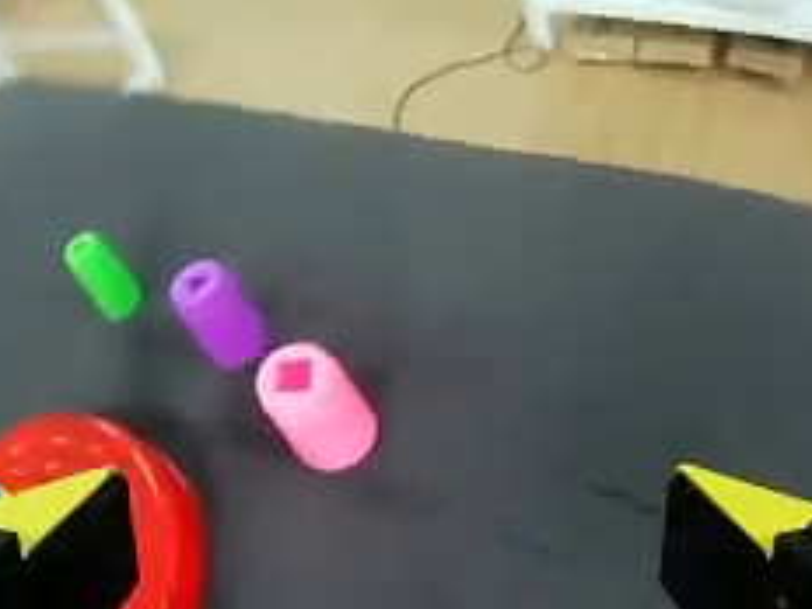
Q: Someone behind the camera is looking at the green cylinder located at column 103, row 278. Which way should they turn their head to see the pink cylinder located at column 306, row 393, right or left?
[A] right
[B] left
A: A
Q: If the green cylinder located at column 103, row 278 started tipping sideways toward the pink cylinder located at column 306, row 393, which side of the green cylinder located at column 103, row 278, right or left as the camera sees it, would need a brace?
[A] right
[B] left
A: A
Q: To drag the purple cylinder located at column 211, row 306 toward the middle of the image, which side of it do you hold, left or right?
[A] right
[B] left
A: A
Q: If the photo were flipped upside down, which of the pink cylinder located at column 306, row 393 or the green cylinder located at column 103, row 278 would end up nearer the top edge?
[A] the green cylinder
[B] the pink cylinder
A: B
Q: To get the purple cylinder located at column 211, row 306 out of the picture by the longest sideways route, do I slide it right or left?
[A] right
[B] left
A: A
